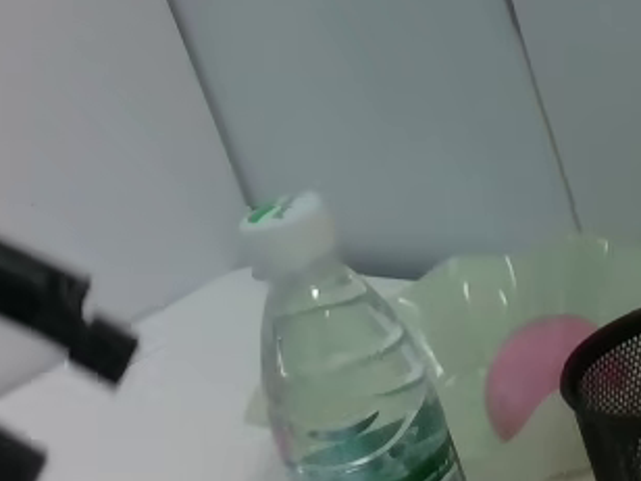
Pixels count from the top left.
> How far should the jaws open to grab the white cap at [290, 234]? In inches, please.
around 1.2 in
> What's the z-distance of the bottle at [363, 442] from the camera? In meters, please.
around 0.429 m
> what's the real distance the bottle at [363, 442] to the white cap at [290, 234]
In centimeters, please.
around 7.6 cm
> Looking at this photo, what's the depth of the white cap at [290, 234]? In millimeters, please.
around 417 mm
